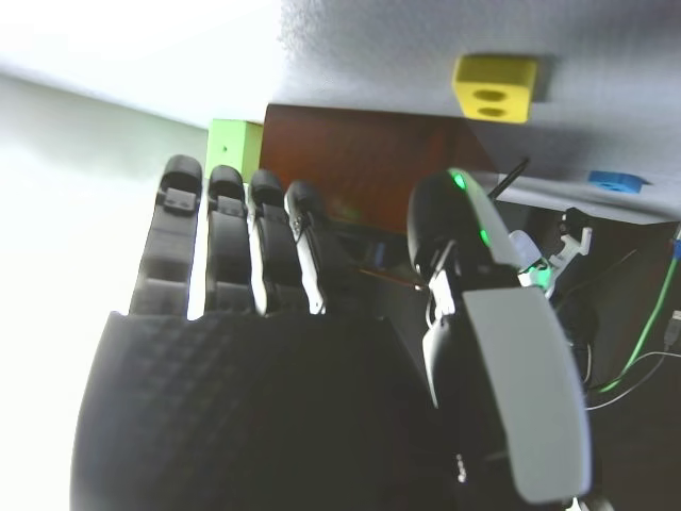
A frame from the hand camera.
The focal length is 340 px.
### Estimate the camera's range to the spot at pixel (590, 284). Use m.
around 0.681 meters

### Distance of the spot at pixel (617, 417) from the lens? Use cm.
around 66.8 centimeters

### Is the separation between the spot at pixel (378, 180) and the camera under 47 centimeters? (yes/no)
yes

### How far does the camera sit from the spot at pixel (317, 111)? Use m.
around 0.216 meters

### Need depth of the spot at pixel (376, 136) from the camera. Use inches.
around 7.9 inches

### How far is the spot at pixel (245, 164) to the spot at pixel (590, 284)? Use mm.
around 715 millimeters

